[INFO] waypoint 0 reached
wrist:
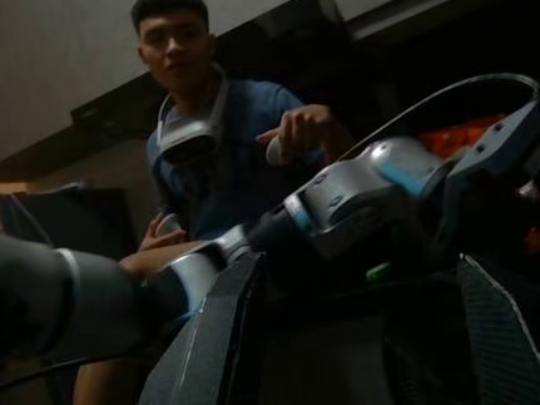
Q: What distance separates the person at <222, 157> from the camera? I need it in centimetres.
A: approx. 108.6 centimeters
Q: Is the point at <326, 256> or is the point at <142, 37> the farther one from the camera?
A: the point at <142, 37>
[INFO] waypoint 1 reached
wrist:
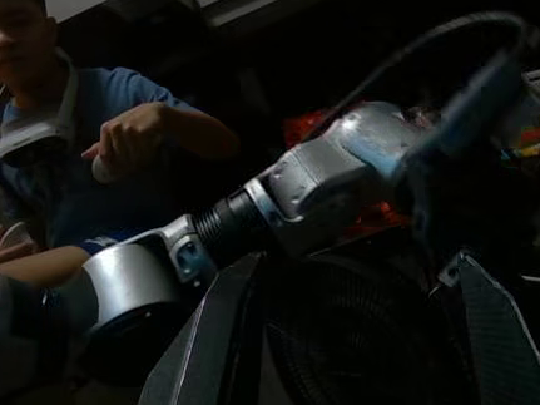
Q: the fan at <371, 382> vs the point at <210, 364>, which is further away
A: the fan at <371, 382>
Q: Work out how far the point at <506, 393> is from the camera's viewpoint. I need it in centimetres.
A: approx. 7.6 centimeters
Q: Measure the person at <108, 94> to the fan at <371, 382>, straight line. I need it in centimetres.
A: approx. 74.7 centimeters
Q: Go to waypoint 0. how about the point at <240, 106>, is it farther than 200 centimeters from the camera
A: no
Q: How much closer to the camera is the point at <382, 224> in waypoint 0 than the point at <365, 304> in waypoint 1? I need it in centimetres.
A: 27.1 centimeters
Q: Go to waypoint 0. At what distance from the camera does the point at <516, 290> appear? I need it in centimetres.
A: approx. 8.4 centimeters
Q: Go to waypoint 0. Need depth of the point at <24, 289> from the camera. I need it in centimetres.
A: approx. 29.9 centimeters
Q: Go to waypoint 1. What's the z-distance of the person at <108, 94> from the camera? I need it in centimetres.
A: approx. 105.6 centimeters
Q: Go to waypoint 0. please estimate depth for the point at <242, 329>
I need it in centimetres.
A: approx. 8.3 centimeters
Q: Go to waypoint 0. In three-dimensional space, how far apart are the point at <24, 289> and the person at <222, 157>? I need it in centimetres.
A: approx. 80.1 centimeters
